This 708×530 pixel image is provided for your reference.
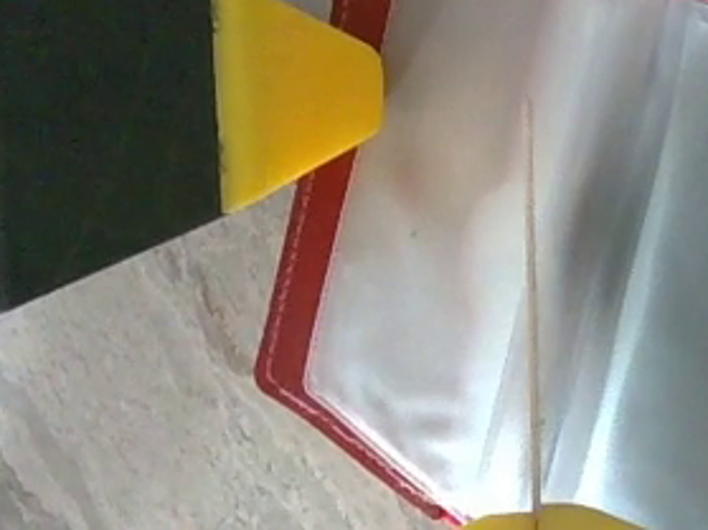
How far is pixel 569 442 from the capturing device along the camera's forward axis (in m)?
0.151

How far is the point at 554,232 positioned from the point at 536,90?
2.3cm

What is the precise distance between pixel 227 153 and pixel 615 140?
5.8 centimetres

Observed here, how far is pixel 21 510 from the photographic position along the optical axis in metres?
0.358

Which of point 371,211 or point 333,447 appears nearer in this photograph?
point 371,211

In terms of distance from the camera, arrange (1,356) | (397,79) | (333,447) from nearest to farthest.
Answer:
(397,79) → (333,447) → (1,356)

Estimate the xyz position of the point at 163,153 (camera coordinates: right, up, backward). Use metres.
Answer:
(-0.027, 0.016, -0.149)

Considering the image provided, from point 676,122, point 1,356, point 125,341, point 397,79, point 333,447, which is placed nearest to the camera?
point 676,122

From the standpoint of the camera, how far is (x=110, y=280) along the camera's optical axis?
29.6cm

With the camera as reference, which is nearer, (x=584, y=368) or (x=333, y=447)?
(x=584, y=368)

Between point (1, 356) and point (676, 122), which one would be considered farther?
point (1, 356)

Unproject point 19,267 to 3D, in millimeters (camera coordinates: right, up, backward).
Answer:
(-45, 0, -147)

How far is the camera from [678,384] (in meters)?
0.132

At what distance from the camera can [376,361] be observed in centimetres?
19.1

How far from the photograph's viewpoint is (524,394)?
16.0 centimetres

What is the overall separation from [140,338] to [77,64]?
149 mm

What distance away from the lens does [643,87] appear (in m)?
0.140

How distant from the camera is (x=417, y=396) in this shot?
0.597 feet

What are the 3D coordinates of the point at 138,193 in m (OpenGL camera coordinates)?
(-0.030, 0.011, -0.149)

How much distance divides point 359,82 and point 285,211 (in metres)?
0.061

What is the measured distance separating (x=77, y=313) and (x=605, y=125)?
209mm

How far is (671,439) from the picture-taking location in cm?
13.1

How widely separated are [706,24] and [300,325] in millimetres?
107
